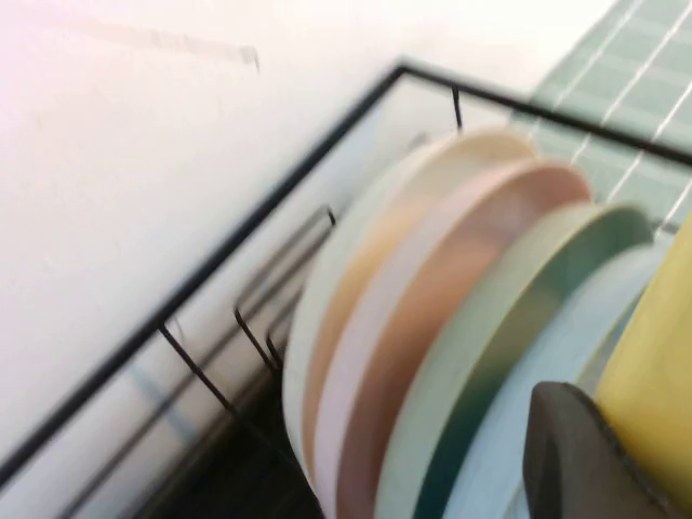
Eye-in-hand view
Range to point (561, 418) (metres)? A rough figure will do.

0.10 metres.

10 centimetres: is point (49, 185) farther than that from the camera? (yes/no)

Yes.

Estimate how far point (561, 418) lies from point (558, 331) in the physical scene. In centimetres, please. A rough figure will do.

9 centimetres.

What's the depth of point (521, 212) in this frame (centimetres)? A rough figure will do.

22 centimetres.

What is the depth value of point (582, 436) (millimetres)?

93 millimetres.

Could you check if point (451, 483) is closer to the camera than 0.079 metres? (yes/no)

No.

